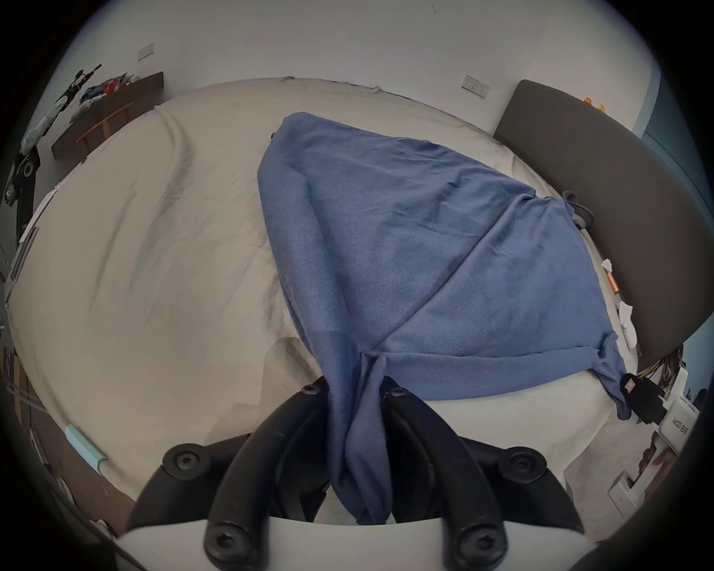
Of point x=259, y=158 and point x=457, y=353, which lies nearer to the camera?
A: point x=457, y=353
B: point x=259, y=158
A
In terms of distance to the camera, which is greater: point x=474, y=367 or point x=310, y=415?
A: point x=474, y=367
B: point x=310, y=415
A
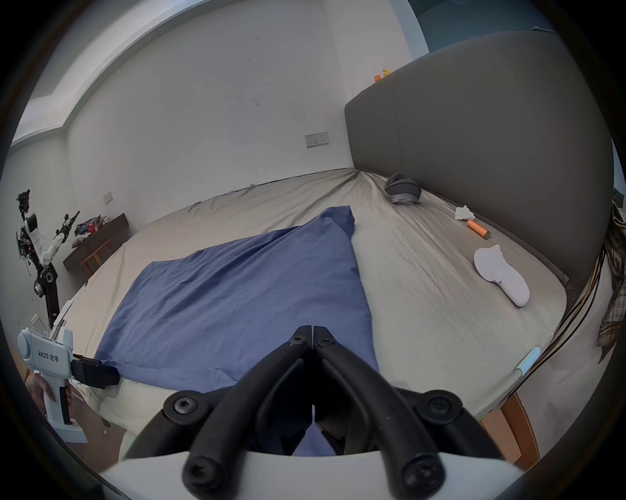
Of point x=251, y=195 and point x=208, y=268, which lies nearer to the camera?
A: point x=208, y=268
B: point x=251, y=195
A
In terms of distance to the camera, which is greater: point x=289, y=218 or point x=235, y=333?
A: point x=289, y=218
B: point x=235, y=333
A
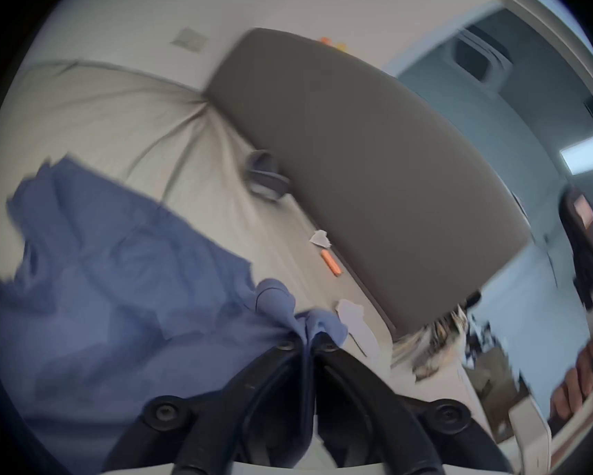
Of point x=350, y=102 and point x=200, y=269, which lies nearer to the camera?
A: point x=350, y=102
B: point x=200, y=269
B
In terms of distance to the camera, which is greater: point x=353, y=125 or point x=227, y=256?
A: point x=353, y=125
B: point x=227, y=256
A
